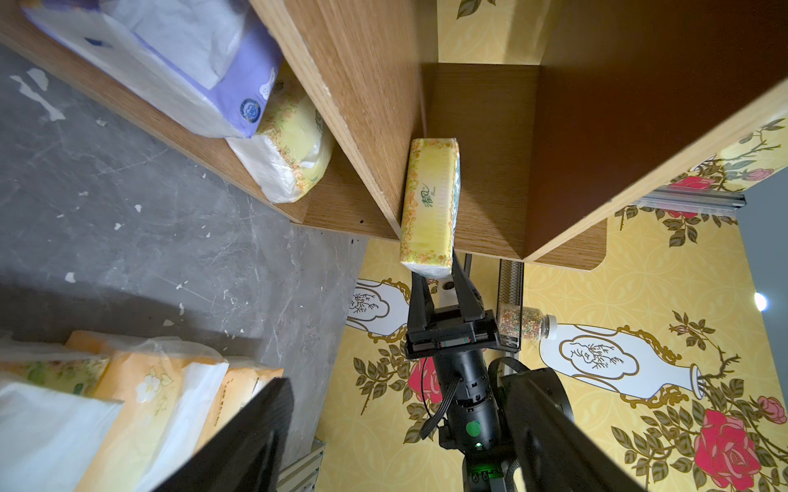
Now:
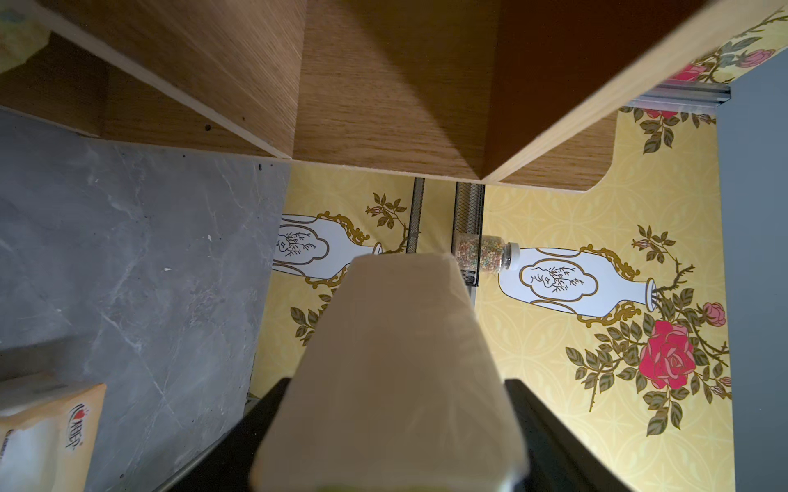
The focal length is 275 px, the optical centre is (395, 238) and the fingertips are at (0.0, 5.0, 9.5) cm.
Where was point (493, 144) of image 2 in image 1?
[528, 239]
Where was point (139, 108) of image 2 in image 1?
[325, 209]
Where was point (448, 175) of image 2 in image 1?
[501, 255]
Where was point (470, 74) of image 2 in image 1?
[514, 200]
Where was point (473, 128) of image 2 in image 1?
[516, 229]
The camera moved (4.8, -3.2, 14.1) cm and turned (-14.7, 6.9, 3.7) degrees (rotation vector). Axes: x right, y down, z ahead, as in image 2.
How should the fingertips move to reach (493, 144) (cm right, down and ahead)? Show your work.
In image 1: (528, 239)
Lens distortion: small, but non-square pixels can throw off triangulation
Depth ≈ 17.7 cm
Right of the camera ≈ 6.3 cm
Down from the camera ≈ -5.7 cm
Offset = (right, down, depth) − fingertips = (6.3, -5.7, 17.7) − (0.0, 5.0, 9.5) = (6.3, -10.7, 8.2) cm
Is that point where the fingertips would close? no
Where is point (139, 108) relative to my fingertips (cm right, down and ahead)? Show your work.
In image 1: (325, 209)
Lens distortion: small
Without the rotation = (325, 209) rotated by (14.7, -6.9, -3.7) degrees = (278, 137)
Disparity in x = 278 − 139 = 139 px
Pixels from centre = 278 − 395 = -117 px
Depth = (focal length × move right − pixels from centre × move ahead) / disparity = (275 × 4.8 − (-117) × 14.1) / 139 = (1320 − (-1649.7)) / 139 = 2969.7 / 139 = 21.4 cm
Right of the camera ≈ -20.0 cm
Down from the camera ≈ -9.5 cm
Offset = (right, down, depth) − fingertips = (-20.0, -9.5, 21.4) − (0.0, 5.0, 9.5) = (-20.0, -14.5, 11.9) cm
Is that point where the fingertips would close? no
